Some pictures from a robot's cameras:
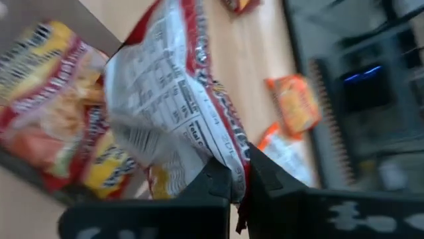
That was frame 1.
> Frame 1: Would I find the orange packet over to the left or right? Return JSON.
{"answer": "right"}
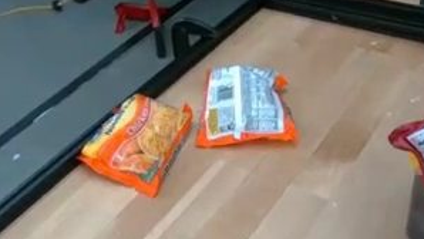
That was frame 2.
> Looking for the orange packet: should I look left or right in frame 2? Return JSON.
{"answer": "left"}
